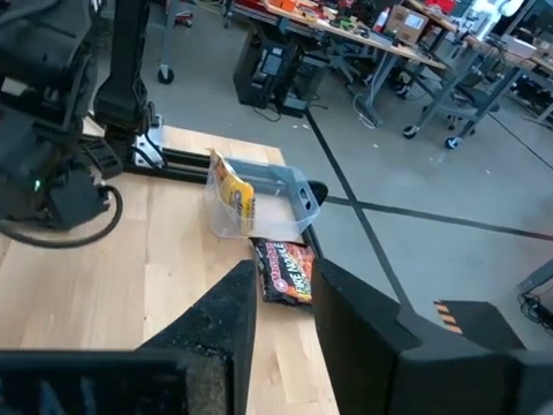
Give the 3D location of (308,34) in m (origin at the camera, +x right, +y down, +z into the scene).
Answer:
(0.248, -1.397, 3.021)

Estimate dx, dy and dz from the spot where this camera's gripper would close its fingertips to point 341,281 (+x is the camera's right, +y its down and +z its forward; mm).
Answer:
(14, -2, -21)

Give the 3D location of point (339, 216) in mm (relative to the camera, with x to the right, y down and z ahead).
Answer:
(385, 55, 2363)

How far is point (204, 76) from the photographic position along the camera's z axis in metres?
3.06

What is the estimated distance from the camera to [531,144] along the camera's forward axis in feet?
17.28

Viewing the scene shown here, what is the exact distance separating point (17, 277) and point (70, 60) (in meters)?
0.32

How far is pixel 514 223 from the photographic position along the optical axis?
3.29m

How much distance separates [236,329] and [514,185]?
457.4 cm

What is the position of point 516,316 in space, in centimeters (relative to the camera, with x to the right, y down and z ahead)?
(143.5, 65.5, 233.1)

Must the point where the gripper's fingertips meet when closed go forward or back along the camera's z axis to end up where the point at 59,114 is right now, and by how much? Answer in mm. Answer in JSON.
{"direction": "forward", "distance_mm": 200}

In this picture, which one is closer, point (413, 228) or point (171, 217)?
point (171, 217)

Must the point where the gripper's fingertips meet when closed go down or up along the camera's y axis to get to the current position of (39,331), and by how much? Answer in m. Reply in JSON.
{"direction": "down", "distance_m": 0.131}

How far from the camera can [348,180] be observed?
8.964 feet

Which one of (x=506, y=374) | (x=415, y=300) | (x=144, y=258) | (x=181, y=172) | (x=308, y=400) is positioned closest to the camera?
(x=506, y=374)

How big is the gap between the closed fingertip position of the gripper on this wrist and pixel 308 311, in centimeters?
52.8

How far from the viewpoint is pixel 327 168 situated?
108.15 inches

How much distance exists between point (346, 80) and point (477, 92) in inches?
53.45

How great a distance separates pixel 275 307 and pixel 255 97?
259.2 centimetres

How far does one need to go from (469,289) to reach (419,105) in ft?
9.85

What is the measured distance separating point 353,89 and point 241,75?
1562 mm

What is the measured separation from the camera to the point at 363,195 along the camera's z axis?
8.756ft

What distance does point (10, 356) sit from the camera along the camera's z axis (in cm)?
3.2

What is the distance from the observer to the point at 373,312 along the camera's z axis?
0.07m

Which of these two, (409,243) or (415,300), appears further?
(409,243)

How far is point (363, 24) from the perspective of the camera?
3.28 metres

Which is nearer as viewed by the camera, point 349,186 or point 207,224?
point 207,224

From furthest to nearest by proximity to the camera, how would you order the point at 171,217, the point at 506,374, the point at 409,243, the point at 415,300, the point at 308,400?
the point at 409,243 → the point at 415,300 → the point at 171,217 → the point at 308,400 → the point at 506,374
